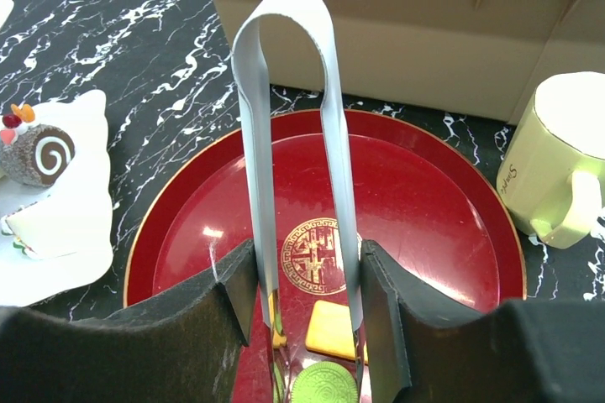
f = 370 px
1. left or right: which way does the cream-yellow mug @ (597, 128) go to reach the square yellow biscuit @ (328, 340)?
left
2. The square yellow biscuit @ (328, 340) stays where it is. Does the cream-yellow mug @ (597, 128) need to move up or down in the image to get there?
down
